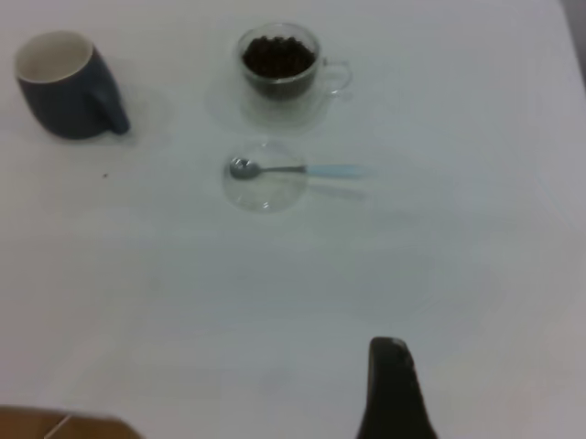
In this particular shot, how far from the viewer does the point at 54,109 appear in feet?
1.827

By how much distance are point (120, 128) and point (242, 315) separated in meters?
0.241

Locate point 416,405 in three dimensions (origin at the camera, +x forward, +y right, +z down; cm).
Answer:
(9.7, 2.2, 3.1)

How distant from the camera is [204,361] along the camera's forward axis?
1.553 feet

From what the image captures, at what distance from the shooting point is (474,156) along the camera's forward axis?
571mm

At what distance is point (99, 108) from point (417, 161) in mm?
326

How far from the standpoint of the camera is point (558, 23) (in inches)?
26.23

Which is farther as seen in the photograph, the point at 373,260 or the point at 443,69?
the point at 443,69

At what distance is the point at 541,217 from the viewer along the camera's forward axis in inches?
20.93

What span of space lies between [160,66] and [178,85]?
0.127ft

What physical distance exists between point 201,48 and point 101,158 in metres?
0.186

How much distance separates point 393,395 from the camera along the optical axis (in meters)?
0.098

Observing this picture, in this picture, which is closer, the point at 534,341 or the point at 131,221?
the point at 534,341

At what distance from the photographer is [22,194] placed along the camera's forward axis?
0.566 meters

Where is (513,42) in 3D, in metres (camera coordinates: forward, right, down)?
(0.651, 0.260, -0.211)

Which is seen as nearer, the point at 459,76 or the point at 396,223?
the point at 396,223

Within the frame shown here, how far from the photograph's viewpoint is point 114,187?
0.567m

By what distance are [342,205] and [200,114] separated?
193 mm

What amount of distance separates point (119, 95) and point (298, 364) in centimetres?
35.4

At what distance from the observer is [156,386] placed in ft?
1.525

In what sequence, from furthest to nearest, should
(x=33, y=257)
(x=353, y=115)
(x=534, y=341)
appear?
(x=353, y=115), (x=33, y=257), (x=534, y=341)

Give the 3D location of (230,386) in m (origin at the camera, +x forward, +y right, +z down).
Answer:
(0.462, -0.048, 0.134)

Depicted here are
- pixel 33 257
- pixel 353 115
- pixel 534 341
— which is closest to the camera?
pixel 534 341
